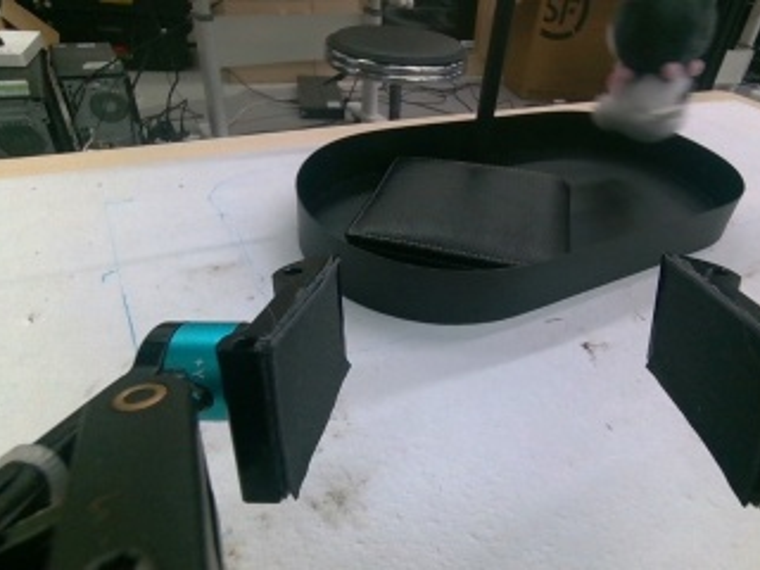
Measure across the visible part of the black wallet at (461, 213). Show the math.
Real size ≈ 11.3 cm
Edges: (365, 203), (568, 226)
Size in pixels = √((568 − 365)² + (226 − 203)²) = 204 px
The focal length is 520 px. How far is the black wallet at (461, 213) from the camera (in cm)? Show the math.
Depth = focal length × real size / size in pixels = 520 × 11.3 / 204 = 28.8 cm
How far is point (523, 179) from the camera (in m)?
0.321
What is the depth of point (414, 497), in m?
0.168
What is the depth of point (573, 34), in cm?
239.9
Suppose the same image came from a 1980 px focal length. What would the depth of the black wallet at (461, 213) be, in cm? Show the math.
Depth = focal length × real size / size in pixels = 1980 × 11.3 / 204 = 109.7 cm
